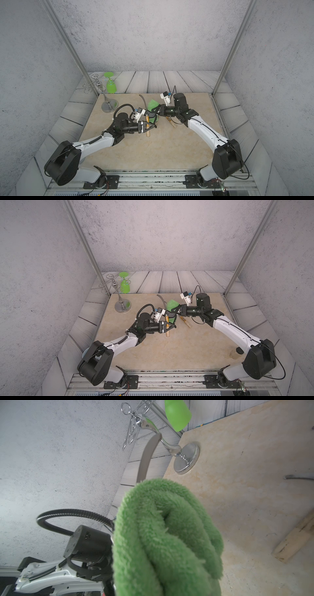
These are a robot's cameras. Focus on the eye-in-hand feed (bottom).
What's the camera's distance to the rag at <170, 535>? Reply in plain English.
Along the camera's viewing axis, the rag at <170, 535> is 2.2 in out.

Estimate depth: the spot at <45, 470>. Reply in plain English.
The depth at the spot at <45, 470> is 19.1 in.

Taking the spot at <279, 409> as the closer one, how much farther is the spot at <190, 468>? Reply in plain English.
The additional distance from the camera to the spot at <190, 468>, beyond the spot at <279, 409>, is 8.0 in.

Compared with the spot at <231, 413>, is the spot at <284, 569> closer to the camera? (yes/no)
yes

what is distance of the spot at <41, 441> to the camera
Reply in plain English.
The image puts the spot at <41, 441> at a depth of 17.9 in.

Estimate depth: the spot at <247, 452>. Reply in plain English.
The spot at <247, 452> appears at a camera distance of 12.9 in.

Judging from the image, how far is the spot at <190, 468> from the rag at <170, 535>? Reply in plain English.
The direct distance between the spot at <190, 468> and the rag at <170, 535> works out to 19.6 in.

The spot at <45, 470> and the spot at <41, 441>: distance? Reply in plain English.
The spot at <45, 470> and the spot at <41, 441> sit about 4.3 in from each other.

